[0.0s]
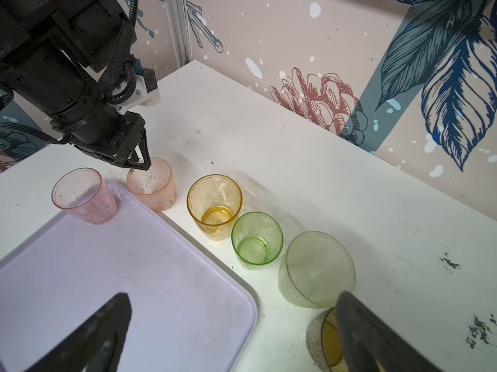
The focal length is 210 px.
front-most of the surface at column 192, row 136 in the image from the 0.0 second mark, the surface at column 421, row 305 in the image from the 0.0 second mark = surface at column 421, row 305 in the image from the 0.0 second mark
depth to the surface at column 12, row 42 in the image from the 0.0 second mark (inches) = 5.7
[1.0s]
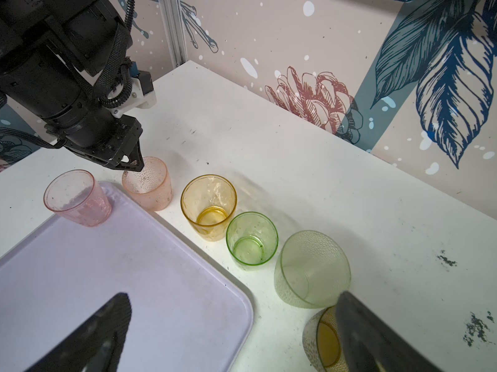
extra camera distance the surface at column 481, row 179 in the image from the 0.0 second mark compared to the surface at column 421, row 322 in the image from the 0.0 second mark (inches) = 3.6
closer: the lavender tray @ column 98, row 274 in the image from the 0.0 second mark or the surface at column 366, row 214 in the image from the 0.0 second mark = lavender tray @ column 98, row 274 in the image from the 0.0 second mark
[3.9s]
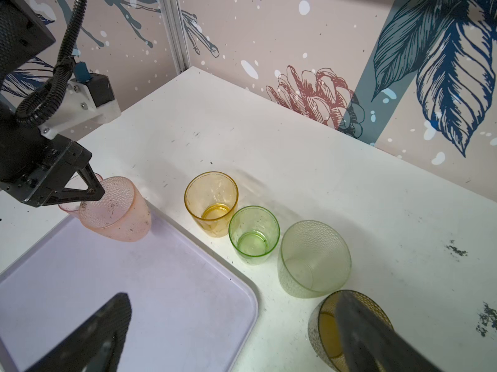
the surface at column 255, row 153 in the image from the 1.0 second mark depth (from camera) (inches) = 18.8
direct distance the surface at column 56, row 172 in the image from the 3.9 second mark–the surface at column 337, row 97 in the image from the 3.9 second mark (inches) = 20.7
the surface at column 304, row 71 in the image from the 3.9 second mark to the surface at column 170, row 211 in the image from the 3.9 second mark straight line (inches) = 16.8
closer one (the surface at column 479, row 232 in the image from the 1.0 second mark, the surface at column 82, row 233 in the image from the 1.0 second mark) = surface at column 82, row 233 in the image from the 1.0 second mark
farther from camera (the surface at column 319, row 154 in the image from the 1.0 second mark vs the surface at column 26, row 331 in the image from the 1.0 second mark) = surface at column 319, row 154 in the image from the 1.0 second mark
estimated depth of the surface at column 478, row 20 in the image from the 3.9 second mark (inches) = 12.4
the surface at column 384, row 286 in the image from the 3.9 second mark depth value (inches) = 13.4
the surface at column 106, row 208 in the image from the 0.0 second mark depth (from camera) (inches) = 13.6
